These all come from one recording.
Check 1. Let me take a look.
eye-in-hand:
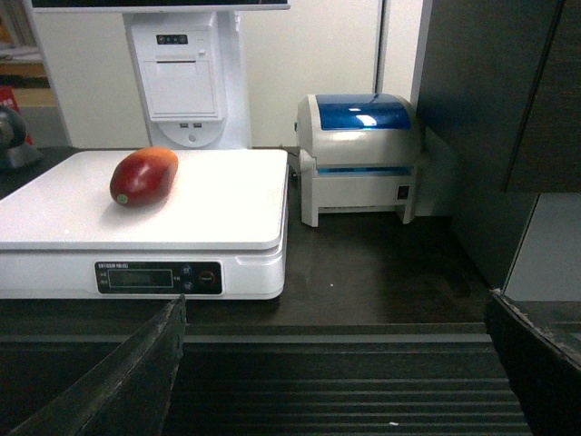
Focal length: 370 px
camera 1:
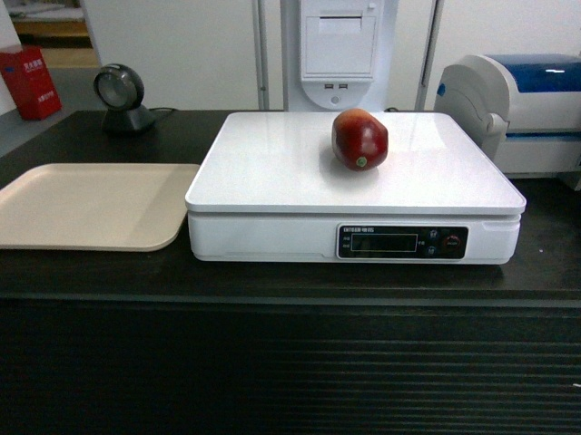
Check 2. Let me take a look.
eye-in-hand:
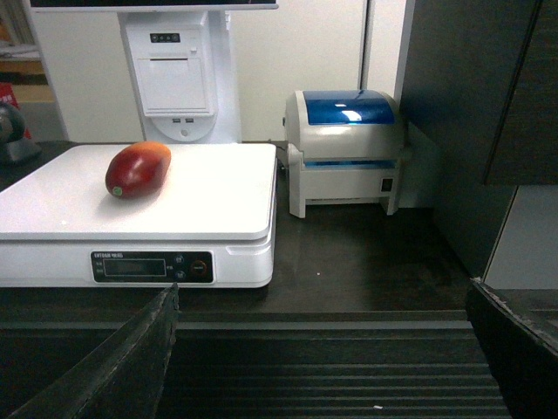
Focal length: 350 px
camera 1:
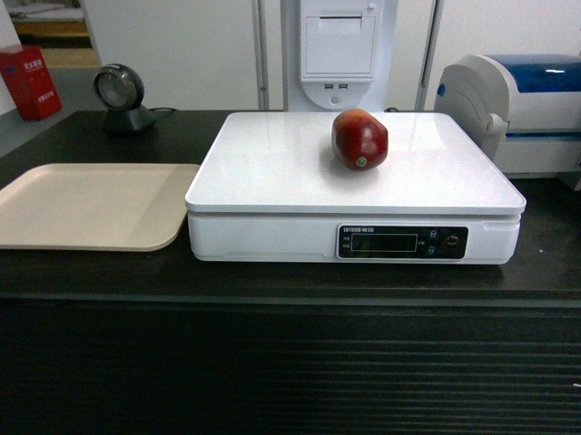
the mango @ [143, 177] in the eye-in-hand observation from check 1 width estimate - 6.8 centimeters.
